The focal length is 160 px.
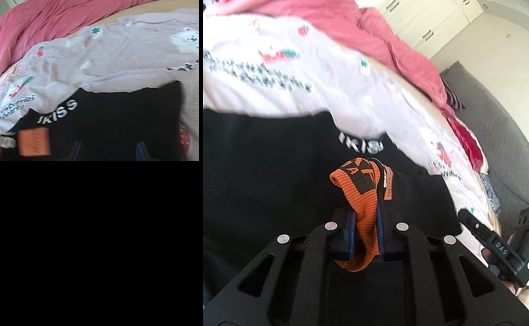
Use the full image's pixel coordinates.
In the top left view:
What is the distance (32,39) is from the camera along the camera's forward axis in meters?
0.930

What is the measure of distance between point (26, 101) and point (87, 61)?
0.208 meters

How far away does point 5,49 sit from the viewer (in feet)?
2.740

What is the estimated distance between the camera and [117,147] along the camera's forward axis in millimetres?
184

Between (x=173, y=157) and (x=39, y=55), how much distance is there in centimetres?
67.8

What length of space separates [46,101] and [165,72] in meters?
0.271

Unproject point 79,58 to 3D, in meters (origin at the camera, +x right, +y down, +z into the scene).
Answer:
(-0.059, -0.067, 0.474)

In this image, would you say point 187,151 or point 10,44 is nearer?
point 187,151

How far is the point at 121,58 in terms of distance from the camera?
0.382 metres

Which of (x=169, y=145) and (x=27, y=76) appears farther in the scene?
(x=27, y=76)

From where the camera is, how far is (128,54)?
15.17 inches

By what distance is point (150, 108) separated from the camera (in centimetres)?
20.8

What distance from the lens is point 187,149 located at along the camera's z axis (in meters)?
0.151

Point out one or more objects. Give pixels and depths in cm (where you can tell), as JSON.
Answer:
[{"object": "pink duvet", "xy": [84, 5], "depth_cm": 93.1}, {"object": "orange label", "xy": [33, 142]}]

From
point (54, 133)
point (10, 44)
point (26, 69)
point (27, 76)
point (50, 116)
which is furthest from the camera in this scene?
point (10, 44)

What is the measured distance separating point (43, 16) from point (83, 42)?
0.552 meters

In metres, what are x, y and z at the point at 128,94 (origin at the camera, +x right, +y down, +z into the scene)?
(0.047, 0.022, 0.257)

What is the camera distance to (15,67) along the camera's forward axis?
0.853 metres
